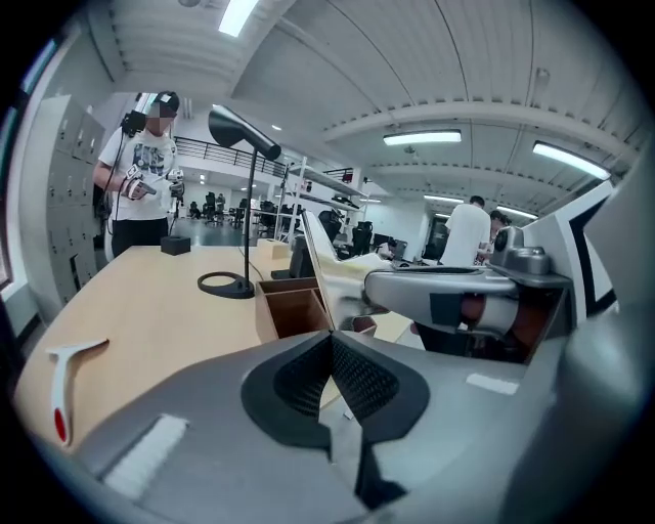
<question>Checking: how far is the point at (x=234, y=297) from my camera right now? A rough figure will do.</question>
<answer>0.7 m.</answer>
<question>I'd like to know the distance between the point at (x=442, y=147) and the container at (x=292, y=307). A rough figure will do.</question>
<answer>6.7 m.</answer>
<question>Where along the depth axis is the container at (x=292, y=307), counting from the camera? A rough figure will do.</question>
<answer>0.5 m.</answer>
<question>What's the additional depth of the point at (x=442, y=147) compared with the point at (x=252, y=264)? A rough figure will do.</question>
<answer>2.8 m.</answer>
<question>Camera distance of the point at (x=296, y=294)? A rough figure will do.</question>
<answer>0.5 m.</answer>
